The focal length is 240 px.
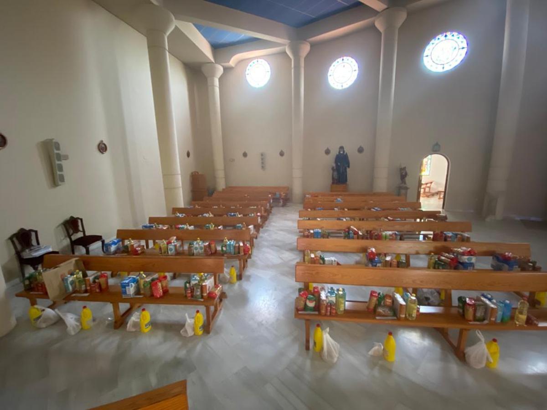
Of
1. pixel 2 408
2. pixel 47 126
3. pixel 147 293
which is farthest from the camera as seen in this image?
pixel 47 126

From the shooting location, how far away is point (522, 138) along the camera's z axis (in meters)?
7.71

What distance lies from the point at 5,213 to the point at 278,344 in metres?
5.15

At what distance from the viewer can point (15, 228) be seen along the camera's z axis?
14.4 ft

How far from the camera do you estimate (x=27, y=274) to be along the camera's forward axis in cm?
455

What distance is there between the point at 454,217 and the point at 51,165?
1118 centimetres

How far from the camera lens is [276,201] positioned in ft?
34.8

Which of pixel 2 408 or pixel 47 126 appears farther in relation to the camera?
pixel 47 126

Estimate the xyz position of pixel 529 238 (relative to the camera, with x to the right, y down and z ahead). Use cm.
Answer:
(637, 84, 602)

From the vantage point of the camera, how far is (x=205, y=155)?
1203cm

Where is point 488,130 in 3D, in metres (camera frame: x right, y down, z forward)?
(7.35, -2.56, 8.26)

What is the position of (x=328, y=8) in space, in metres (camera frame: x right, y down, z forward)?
(1.94, -6.93, 8.55)

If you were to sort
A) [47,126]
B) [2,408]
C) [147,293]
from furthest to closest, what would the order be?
1. [47,126]
2. [147,293]
3. [2,408]

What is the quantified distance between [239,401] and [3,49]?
6.56m

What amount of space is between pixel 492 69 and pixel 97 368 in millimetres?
12057

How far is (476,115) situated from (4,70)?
40.6ft

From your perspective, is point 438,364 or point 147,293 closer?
point 438,364

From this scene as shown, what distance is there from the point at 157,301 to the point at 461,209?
10.5m

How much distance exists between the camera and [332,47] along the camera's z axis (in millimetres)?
9977

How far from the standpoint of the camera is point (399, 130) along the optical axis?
9.40m

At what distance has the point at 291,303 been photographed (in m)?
3.46

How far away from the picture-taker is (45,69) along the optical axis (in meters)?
4.94
